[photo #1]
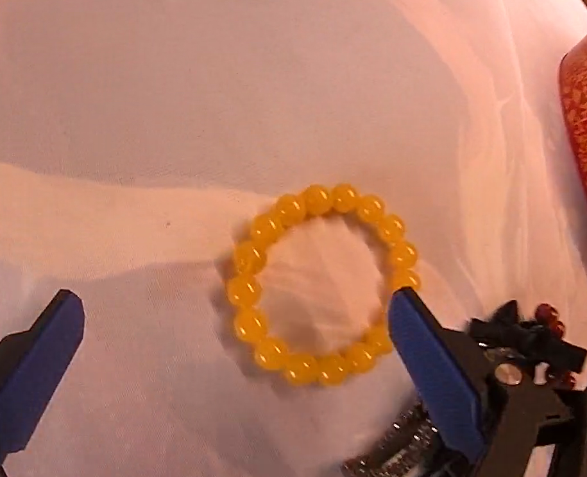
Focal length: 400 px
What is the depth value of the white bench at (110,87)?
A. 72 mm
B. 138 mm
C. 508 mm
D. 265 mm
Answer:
B
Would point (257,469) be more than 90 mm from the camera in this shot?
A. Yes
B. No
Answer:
A
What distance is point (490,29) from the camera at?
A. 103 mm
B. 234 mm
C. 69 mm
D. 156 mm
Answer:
B
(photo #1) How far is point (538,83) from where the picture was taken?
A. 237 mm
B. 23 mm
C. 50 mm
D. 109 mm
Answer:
A
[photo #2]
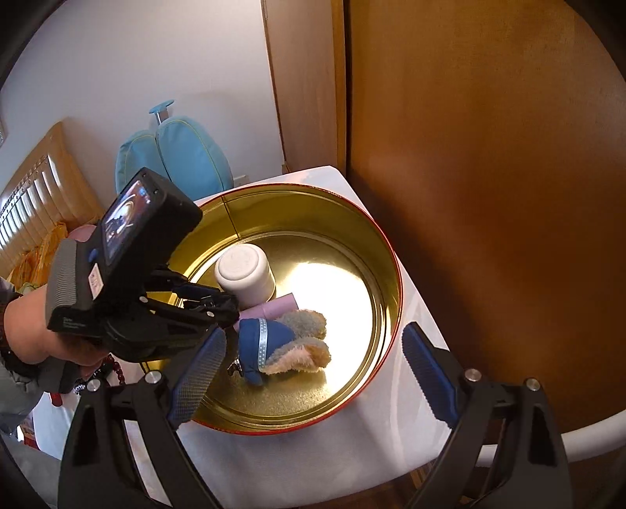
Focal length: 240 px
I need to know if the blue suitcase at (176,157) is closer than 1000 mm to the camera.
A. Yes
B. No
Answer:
A
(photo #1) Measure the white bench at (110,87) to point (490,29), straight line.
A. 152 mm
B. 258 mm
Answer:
B
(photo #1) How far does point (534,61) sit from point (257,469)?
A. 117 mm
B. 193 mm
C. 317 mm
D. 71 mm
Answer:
C
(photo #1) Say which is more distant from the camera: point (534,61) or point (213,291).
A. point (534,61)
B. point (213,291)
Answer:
A
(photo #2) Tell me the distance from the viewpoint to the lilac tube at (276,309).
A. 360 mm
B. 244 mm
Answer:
B
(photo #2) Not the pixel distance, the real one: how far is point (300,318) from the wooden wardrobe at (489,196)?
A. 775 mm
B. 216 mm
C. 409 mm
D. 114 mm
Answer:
B
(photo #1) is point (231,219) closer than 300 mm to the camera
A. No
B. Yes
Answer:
B
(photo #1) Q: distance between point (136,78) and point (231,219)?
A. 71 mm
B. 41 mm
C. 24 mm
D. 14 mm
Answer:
A
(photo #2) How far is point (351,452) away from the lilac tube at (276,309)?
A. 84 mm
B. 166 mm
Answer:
B
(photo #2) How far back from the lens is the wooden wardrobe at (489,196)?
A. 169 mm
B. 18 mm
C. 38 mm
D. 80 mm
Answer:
A
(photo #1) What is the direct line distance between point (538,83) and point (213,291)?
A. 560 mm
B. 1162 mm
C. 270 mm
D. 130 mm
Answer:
C
